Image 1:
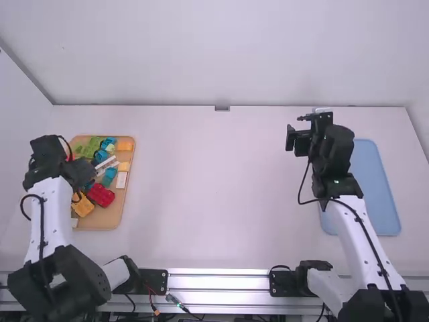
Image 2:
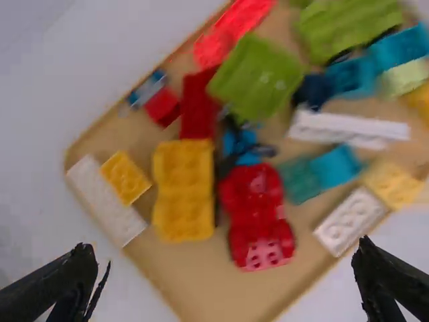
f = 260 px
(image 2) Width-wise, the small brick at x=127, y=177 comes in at 1.4 in.
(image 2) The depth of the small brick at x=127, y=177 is 10.3 in.
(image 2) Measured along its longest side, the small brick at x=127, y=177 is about 1.9 in.
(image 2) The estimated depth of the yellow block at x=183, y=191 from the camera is 9.6 in.
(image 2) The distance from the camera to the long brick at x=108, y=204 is 10.6 in.
